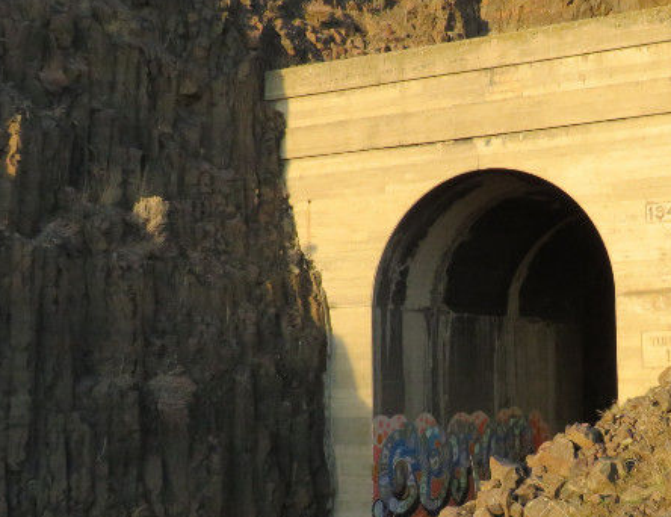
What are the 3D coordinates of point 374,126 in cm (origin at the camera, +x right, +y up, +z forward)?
(72, 234, 1875)

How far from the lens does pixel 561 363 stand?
23.7 meters

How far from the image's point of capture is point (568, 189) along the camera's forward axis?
16257mm

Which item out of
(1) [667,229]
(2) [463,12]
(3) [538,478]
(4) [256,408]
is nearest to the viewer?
(3) [538,478]

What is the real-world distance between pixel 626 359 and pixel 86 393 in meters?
8.09

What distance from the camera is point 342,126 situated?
19.2m

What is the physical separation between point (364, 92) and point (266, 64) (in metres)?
2.47

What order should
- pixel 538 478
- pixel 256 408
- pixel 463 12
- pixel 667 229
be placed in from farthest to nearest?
pixel 463 12, pixel 256 408, pixel 667 229, pixel 538 478

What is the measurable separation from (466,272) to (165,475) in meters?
6.96

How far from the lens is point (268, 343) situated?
18597mm

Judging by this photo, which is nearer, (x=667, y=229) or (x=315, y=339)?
(x=667, y=229)

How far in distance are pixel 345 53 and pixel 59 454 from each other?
388 inches

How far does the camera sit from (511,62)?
1698 cm

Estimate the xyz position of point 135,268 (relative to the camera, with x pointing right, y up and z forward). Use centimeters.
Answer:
(-311, -18, 1725)

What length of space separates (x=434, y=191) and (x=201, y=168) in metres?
4.13

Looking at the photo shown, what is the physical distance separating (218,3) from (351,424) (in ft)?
27.2

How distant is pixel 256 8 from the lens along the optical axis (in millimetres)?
20983

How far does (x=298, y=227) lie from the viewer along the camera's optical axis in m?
19.7

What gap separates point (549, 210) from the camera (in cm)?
2052

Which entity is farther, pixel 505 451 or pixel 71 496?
pixel 505 451

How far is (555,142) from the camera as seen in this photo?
16485mm

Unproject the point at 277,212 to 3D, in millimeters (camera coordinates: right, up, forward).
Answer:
(-1021, 834, 19605)

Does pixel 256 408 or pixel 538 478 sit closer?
pixel 538 478
